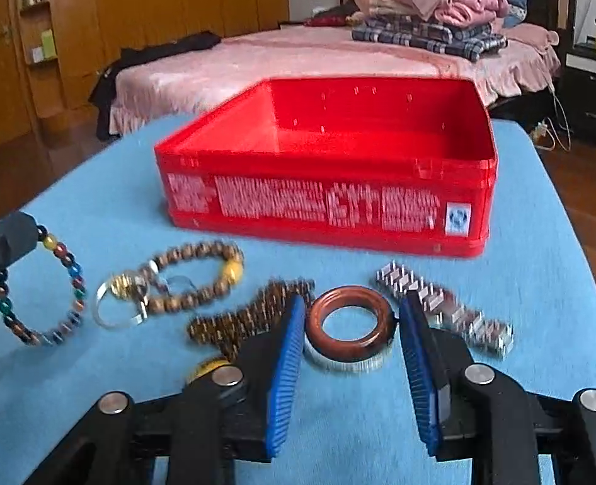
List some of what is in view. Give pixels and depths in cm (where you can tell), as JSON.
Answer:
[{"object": "silver bangle", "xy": [344, 367]}, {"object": "multicoloured bead bracelet", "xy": [56, 284]}, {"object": "red box", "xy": [332, 207], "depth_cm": 24.1}, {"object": "reddish-brown ring", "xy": [349, 327]}, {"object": "metal watch", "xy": [447, 309], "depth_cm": 19.1}]

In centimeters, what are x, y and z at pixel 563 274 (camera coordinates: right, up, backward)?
(16.6, -2.5, -20.3)

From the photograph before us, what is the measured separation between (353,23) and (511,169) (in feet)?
7.409

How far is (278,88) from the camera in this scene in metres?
0.432

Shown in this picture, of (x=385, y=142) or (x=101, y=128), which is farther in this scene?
(x=101, y=128)

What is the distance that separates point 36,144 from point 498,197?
10.810ft

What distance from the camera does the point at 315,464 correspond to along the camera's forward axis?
142 millimetres

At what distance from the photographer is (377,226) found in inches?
9.40

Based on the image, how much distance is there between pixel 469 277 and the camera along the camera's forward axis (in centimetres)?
21.8

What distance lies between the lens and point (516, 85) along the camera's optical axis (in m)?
1.362

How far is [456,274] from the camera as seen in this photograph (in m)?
0.223

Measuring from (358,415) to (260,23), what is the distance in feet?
12.535

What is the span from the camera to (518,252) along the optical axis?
0.228m

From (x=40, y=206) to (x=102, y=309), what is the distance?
0.240 metres

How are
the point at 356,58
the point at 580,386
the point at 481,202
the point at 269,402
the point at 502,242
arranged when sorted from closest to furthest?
the point at 269,402, the point at 580,386, the point at 481,202, the point at 502,242, the point at 356,58

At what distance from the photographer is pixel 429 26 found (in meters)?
1.182

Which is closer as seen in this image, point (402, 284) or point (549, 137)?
point (402, 284)

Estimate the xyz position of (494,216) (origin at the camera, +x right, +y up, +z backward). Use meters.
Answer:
(0.148, 0.018, -0.266)
